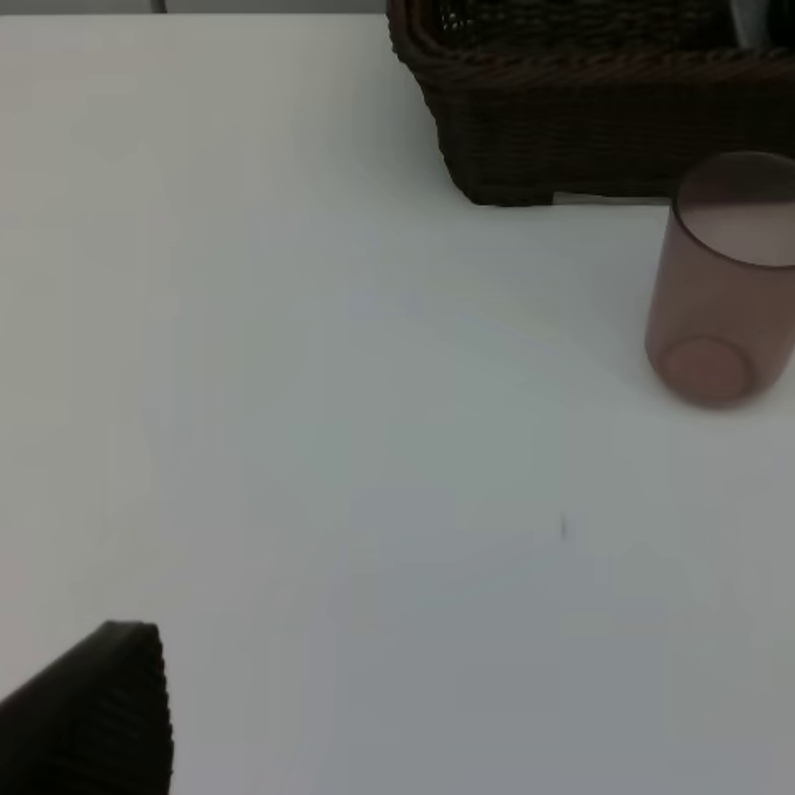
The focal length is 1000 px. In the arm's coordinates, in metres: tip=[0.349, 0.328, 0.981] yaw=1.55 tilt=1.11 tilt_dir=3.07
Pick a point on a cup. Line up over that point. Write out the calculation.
Cup: pixel (744, 277)
Where the gripper would land: below the picture
Error right in the picture ≈ 0.115 m
Error up in the picture ≈ 0.217 m
Picture right, in the arm's axes = (cos(yaw), sin(yaw)) = (cos(1.55), sin(1.55)) = (0.021, 1.000)
Picture up, in the arm's axes = (-sin(yaw), cos(yaw)) = (-1.000, 0.021)
Move = error right × picture right + error up × picture up = 0.115 × (0.021, 1.000) + 0.217 × (-1.000, 0.021) = (-0.215, 0.120) m
New position = tip + move = (0.349, 0.328) + (-0.215, 0.120) = (0.134, 0.448) m
Distance to move = √((-0.215)² + 0.120²) = 0.246 m
Lined up before the move (within 0.02 m)? 0.246 ≥ 0.02, so no
